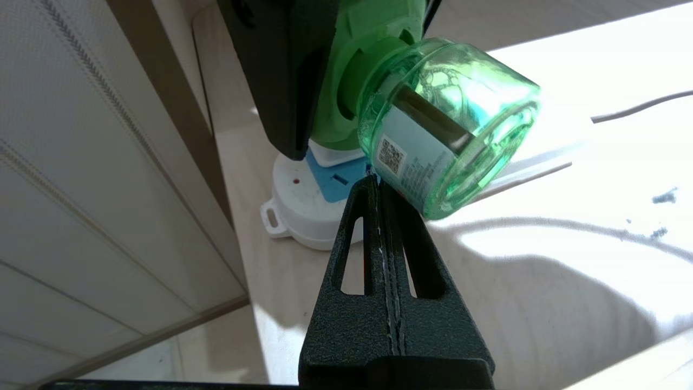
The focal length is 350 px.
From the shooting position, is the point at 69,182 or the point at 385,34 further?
the point at 69,182

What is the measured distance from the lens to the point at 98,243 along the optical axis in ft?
1.73

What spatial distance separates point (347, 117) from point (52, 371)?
0.96 m

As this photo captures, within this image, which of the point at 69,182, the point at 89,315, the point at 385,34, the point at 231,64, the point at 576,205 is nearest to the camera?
the point at 385,34

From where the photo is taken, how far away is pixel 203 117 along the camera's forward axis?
231 millimetres

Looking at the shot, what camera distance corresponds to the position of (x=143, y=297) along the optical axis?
0.68 m

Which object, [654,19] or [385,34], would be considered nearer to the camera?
[385,34]

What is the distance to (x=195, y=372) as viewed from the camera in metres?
0.81

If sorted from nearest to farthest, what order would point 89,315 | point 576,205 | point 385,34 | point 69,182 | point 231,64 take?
point 385,34 < point 576,205 < point 231,64 < point 69,182 < point 89,315

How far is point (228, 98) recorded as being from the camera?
0.859 feet

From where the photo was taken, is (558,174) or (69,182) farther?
(69,182)

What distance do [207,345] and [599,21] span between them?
0.92 m

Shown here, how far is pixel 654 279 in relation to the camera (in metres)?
0.17

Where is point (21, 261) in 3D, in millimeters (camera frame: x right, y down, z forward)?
(-451, 84, 493)

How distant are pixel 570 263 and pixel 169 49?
0.23 meters

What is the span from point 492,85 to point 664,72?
26.0 cm

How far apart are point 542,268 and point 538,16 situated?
0.797 ft

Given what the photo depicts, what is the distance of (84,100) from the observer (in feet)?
1.21

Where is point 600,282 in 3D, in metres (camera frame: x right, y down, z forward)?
(0.119, 0.038, 0.167)

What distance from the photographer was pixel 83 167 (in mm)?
425

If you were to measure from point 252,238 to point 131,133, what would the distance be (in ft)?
1.04

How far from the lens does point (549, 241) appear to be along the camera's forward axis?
0.18m

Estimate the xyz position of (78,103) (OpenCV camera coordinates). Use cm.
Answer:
(-27.9, -10.1, 36.7)
